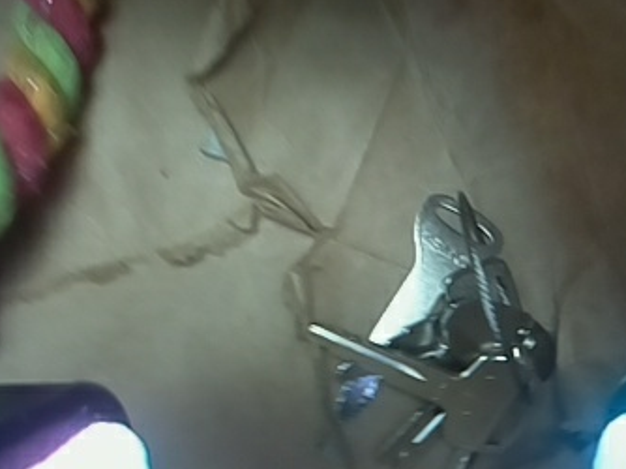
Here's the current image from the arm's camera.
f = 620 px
Q: please estimate depth for the point at (x=441, y=338)
I need it in inches. No need to be exact. Tell me briefly.
A: The depth at the point at (x=441, y=338) is 6 inches.
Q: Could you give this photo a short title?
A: A metal tool lying on a creased, light brown surface.
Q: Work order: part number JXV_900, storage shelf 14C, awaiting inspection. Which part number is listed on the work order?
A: The part number listed is JXV_900.
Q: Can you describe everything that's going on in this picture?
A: A shiny metal object with several folding-looking parts and a looped end rests on a wrinkled, tan surface at the lower right. Part of a twisted pink, green and yellow item shows at the upper left. Dark shapes with bright, glowing areas sit at the two lower corners.
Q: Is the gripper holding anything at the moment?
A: No, nothing appears to be held between the parts of the gripper visible at the lower edges.
